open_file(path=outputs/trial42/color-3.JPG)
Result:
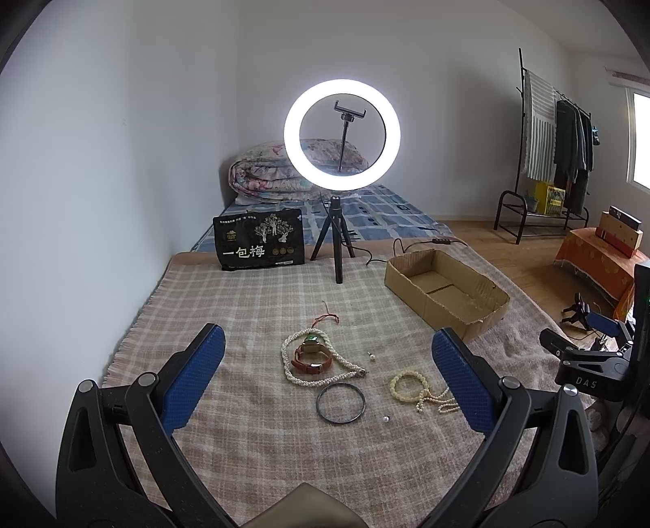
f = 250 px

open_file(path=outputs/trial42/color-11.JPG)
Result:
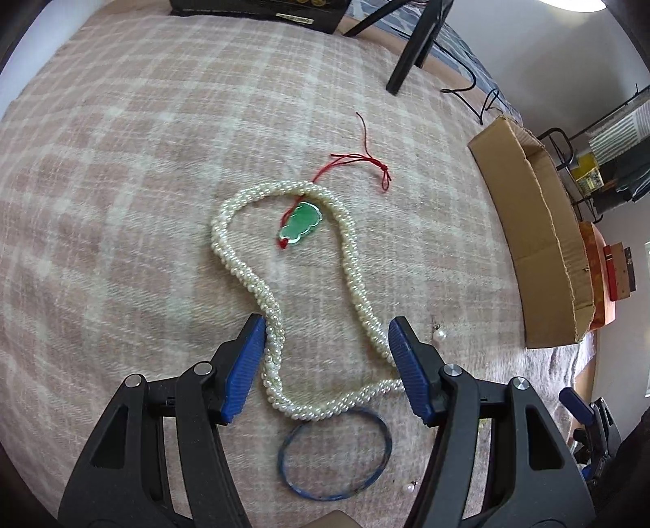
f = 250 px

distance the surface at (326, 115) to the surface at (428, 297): 0.154 metres
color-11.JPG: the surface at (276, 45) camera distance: 0.184 metres
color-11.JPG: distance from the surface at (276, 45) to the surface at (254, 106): 0.112 metres
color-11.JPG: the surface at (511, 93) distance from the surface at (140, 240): 2.108 metres
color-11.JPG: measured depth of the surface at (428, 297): 0.157 metres
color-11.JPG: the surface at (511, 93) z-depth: 1.126 metres
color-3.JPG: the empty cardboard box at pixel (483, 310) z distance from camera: 0.458 metres
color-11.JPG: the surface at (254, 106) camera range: 0.151 metres
